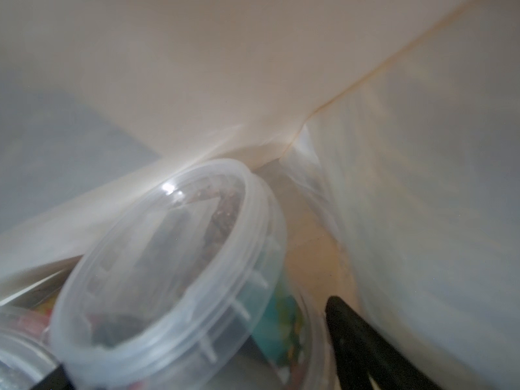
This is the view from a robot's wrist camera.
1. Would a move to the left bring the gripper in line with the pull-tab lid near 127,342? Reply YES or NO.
YES
